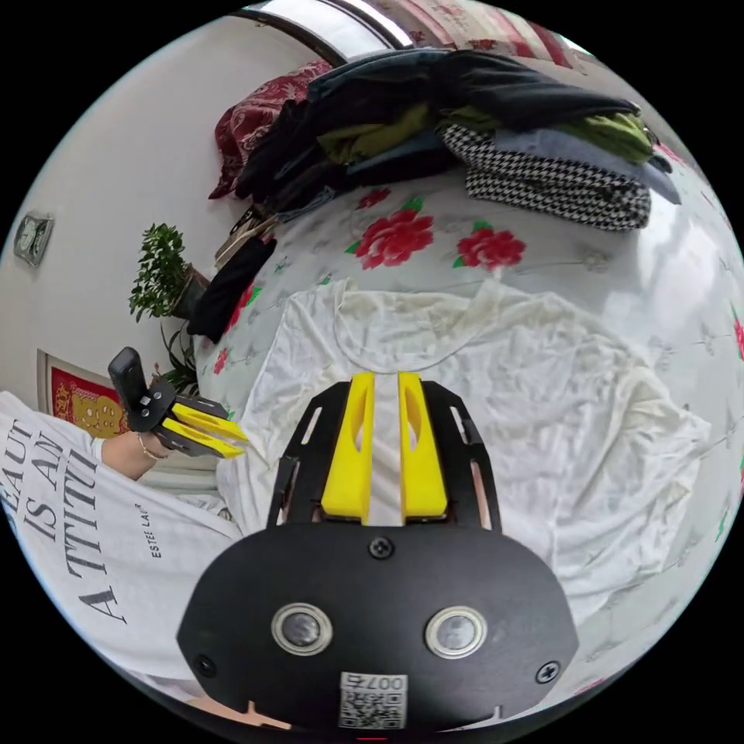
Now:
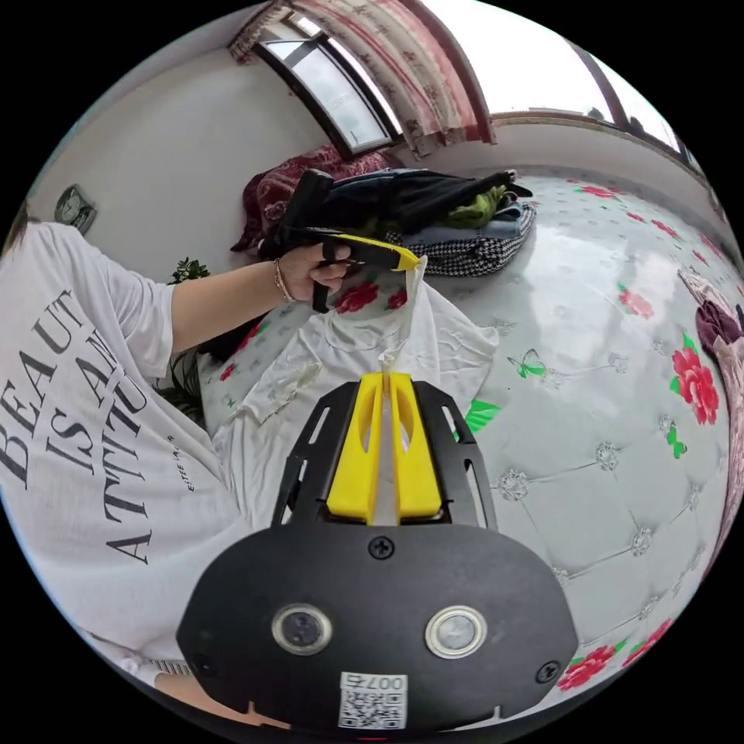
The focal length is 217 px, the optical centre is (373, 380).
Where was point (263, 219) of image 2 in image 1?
[242, 152]
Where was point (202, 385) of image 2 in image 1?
[198, 375]
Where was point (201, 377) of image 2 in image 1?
[197, 364]
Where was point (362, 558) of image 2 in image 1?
on the gripper
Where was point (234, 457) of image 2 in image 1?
[248, 505]
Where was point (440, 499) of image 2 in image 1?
on the gripper
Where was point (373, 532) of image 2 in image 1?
on the gripper
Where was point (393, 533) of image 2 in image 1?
on the gripper
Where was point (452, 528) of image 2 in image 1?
on the gripper
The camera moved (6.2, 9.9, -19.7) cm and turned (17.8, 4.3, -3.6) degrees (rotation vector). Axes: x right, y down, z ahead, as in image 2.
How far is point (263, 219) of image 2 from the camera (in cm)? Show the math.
Same point in image 1: (242, 152)
Lens distortion: too large to triangulate
Depth: about 98.4 cm
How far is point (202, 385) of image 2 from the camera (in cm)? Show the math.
Same point in image 1: (198, 375)
Lens distortion: too large to triangulate
Depth: about 73.3 cm
